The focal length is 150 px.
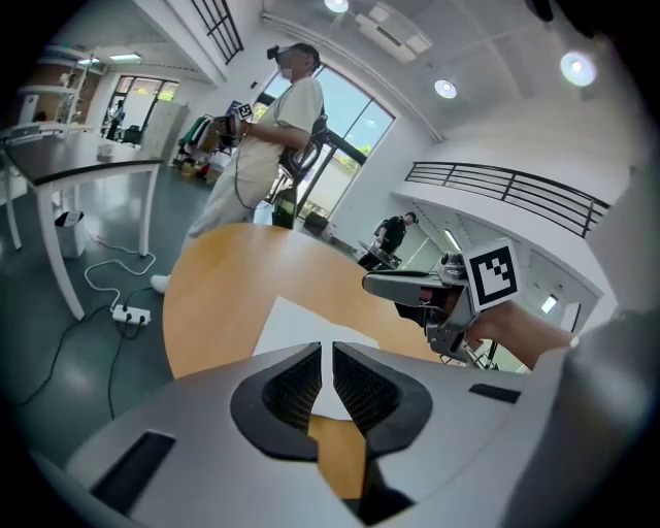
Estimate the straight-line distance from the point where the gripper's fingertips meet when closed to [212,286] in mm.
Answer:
281

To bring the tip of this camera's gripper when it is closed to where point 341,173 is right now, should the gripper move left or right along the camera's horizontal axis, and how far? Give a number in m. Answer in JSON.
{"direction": "right", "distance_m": 0.394}

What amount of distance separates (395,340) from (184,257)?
0.645 metres

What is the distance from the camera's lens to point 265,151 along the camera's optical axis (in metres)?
0.583

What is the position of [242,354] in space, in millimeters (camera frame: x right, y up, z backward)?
(-133, -136, -209)

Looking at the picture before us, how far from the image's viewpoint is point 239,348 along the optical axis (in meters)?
0.212

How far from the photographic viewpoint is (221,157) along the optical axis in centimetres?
248.9

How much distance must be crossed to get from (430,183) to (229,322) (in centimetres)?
479.1

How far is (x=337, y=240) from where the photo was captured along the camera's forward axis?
189.45 inches

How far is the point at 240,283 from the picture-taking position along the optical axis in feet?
1.058

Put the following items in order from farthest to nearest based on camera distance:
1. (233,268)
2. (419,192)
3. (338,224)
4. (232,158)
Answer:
(338,224), (419,192), (232,158), (233,268)

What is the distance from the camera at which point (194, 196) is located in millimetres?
2067

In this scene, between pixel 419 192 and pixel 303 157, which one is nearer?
pixel 303 157

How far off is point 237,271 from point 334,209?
14.631 ft

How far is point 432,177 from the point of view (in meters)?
3.305

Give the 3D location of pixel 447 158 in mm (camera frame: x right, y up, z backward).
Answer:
(3152, 2902, -3028)

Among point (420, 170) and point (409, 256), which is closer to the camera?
point (420, 170)

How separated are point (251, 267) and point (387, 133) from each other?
5240mm

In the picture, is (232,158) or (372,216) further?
(372,216)

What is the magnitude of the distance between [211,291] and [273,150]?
0.685m

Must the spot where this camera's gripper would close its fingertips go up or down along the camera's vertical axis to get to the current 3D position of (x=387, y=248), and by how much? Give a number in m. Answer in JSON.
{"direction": "up", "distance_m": 0.398}

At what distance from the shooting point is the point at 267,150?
0.586 m

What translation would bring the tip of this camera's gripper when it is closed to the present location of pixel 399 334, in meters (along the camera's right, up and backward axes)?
(0.264, -0.201, -0.425)

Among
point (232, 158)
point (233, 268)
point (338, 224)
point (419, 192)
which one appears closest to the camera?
point (233, 268)

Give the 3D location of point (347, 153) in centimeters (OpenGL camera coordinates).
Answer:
(53.6, 321.1, -377.9)

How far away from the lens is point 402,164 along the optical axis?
3.928m

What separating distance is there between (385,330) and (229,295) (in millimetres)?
484
